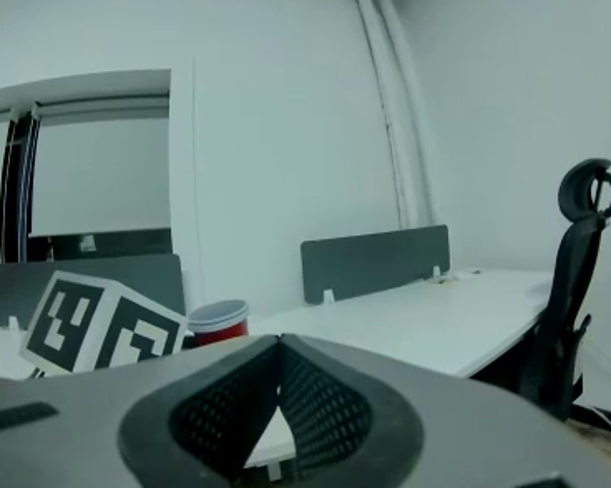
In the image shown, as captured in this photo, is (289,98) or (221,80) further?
(289,98)

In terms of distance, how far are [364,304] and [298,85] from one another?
100.1 centimetres

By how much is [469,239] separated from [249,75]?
1352 mm

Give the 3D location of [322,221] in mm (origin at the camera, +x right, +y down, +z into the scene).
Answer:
(76, -97, 1089)

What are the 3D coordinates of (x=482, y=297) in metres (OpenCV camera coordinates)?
(0.616, 0.199, 0.795)

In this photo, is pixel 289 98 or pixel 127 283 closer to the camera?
pixel 127 283

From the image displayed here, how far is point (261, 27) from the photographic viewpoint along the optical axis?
37.86 inches

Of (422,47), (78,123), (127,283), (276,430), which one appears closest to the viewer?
(276,430)

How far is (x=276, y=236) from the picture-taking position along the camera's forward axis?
1.007 metres

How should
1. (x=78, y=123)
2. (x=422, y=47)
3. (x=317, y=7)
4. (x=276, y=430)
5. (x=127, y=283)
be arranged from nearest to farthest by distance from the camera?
(x=276, y=430)
(x=127, y=283)
(x=78, y=123)
(x=317, y=7)
(x=422, y=47)

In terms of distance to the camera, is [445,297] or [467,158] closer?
[445,297]

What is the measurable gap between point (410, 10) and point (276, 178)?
1.495 metres

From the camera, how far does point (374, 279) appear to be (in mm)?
1048

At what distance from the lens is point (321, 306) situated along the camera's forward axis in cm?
95.3

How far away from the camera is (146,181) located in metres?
0.944

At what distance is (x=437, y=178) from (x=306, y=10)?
1.189 m

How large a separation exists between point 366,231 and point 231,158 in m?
0.689

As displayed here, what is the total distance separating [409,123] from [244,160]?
0.957 m

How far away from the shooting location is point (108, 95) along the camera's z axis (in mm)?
811

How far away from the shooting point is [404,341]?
599 millimetres

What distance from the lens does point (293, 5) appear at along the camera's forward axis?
1027mm

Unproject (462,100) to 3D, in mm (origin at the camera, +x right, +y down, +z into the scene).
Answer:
(854, -736, 1106)

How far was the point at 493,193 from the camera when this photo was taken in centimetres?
108.1
